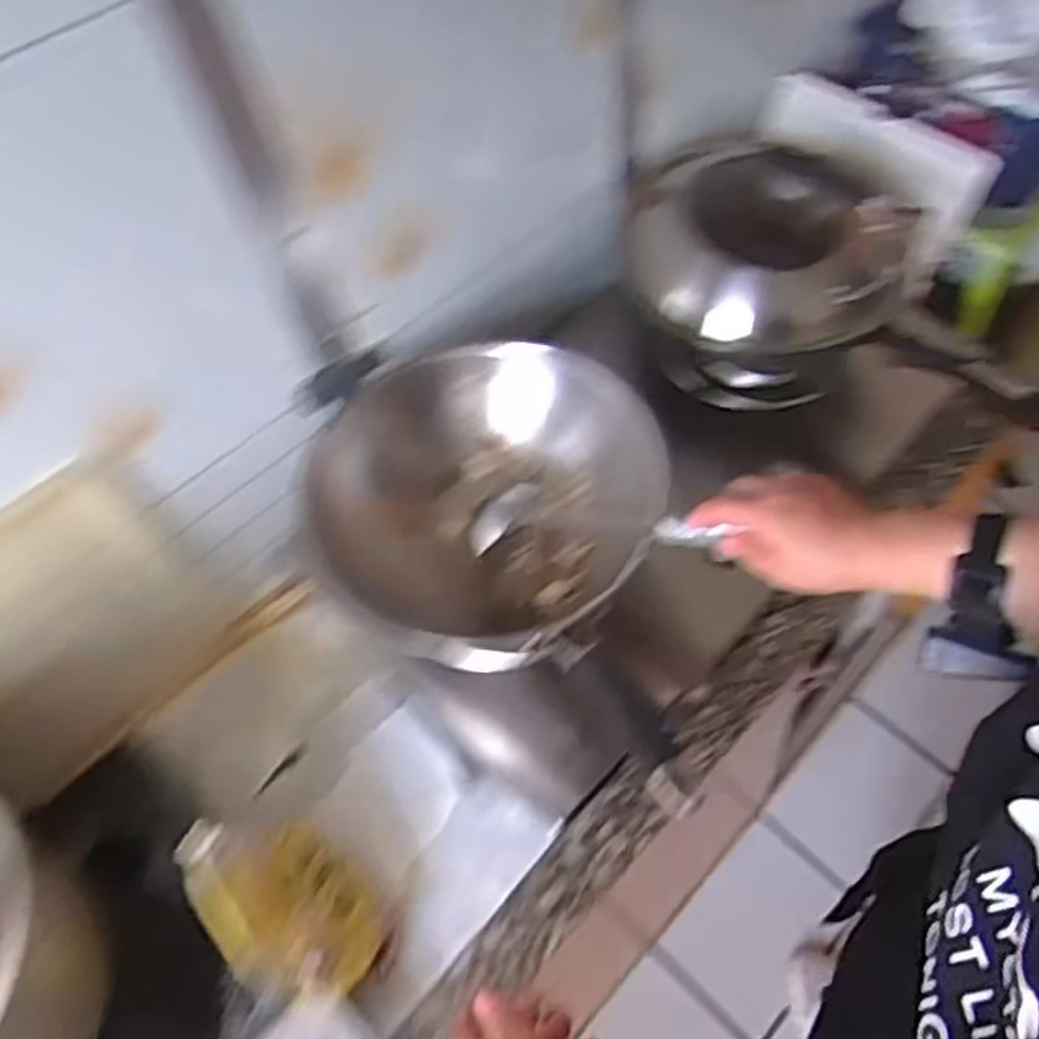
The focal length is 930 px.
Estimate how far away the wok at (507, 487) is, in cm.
77.4
